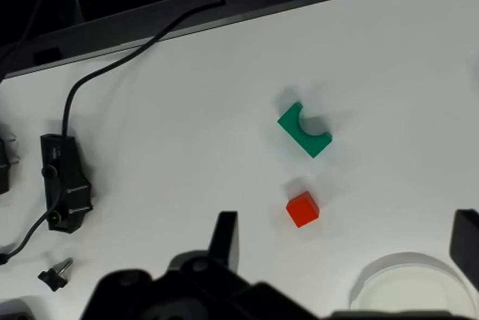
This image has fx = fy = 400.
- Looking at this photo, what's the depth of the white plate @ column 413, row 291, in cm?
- The depth is 49.9 centimeters.
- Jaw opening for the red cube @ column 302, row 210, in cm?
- About 3.6 centimeters.
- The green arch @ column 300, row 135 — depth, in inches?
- About 17.9 inches from the camera.
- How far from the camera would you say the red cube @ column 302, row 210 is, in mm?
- Somewhere near 474 millimeters.
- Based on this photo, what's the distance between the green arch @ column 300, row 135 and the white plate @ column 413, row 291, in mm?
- 244 millimeters
